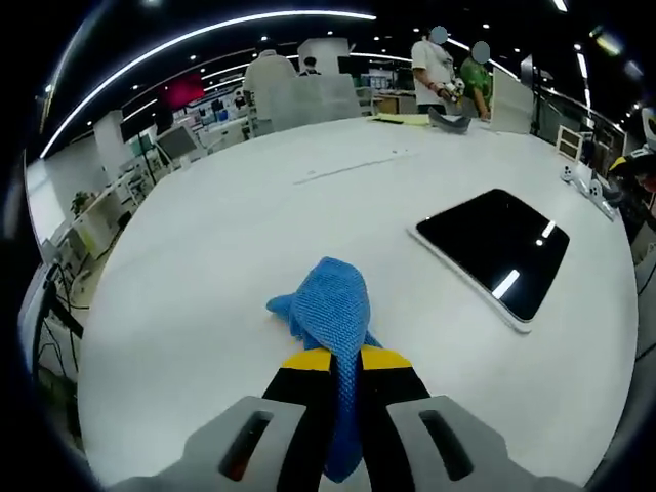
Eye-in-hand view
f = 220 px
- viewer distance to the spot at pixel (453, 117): 102 centimetres
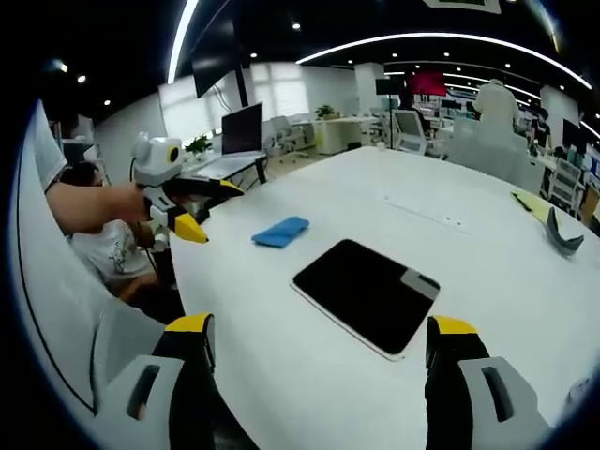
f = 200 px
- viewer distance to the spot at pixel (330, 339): 25 centimetres
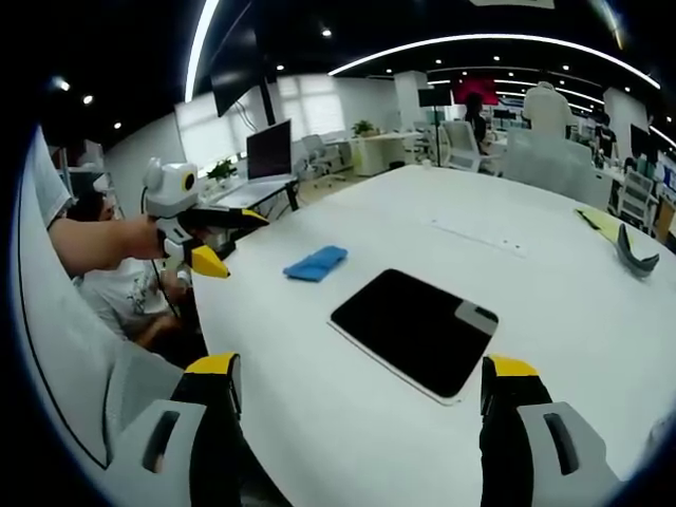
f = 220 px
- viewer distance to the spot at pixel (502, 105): 414 centimetres
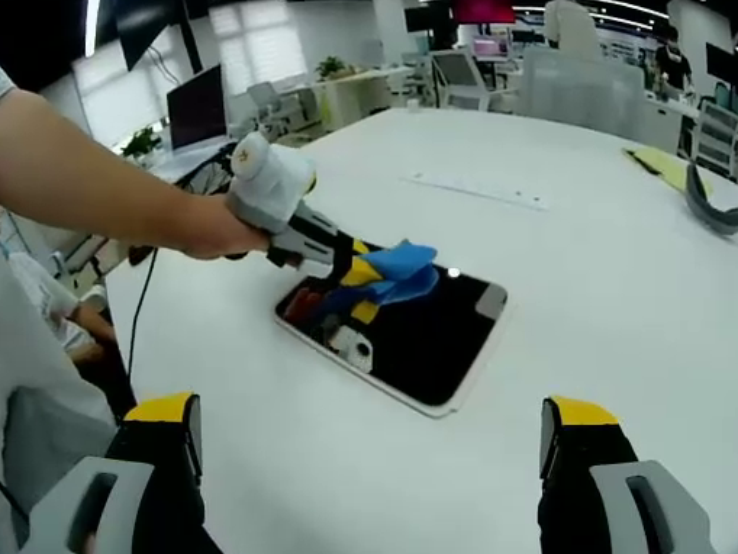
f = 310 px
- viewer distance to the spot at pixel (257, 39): 351 centimetres
